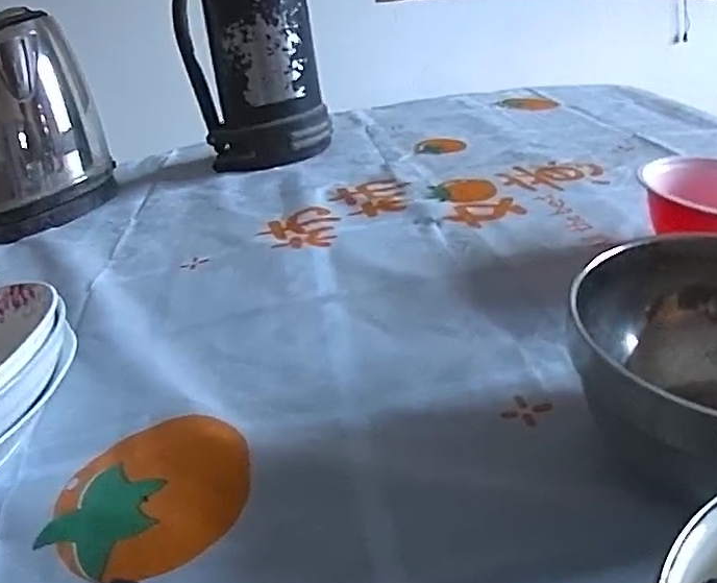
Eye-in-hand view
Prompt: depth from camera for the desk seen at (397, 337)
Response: 12.3 inches

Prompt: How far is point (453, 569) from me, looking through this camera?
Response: 7.2 inches

